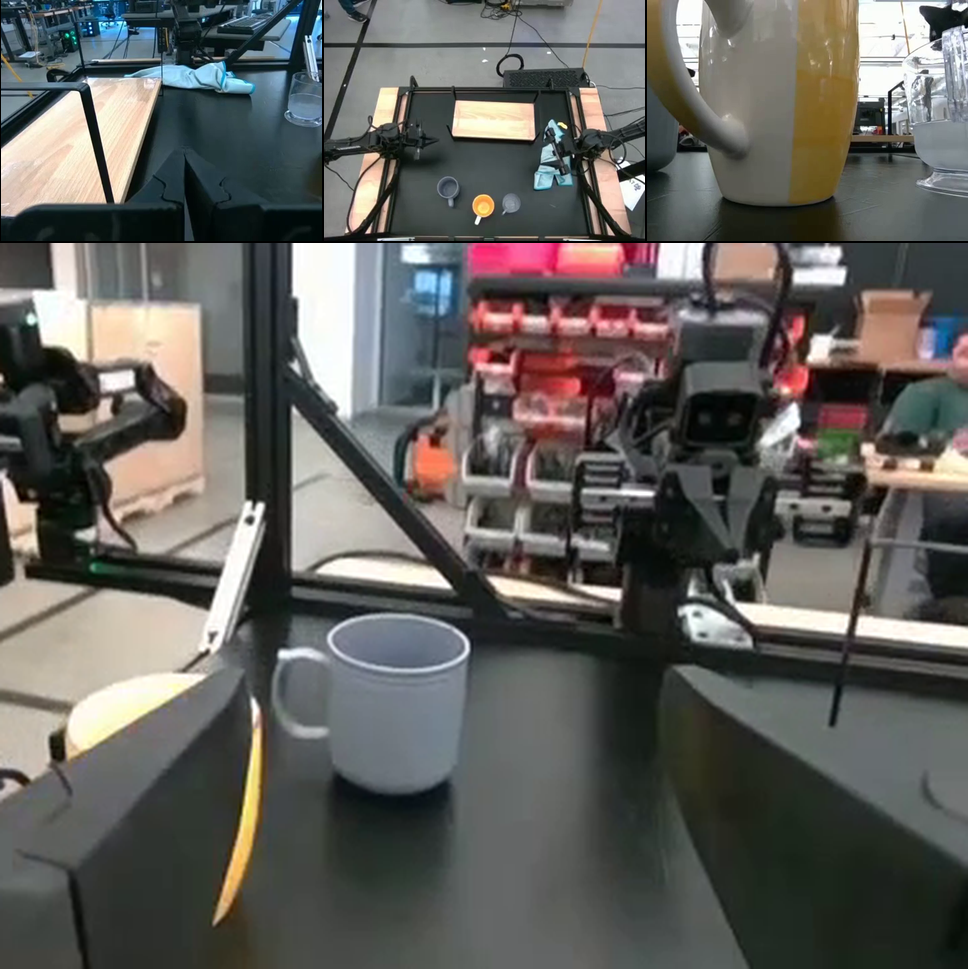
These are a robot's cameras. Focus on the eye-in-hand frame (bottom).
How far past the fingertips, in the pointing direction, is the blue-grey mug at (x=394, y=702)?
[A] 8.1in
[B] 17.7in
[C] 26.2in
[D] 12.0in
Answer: [D]
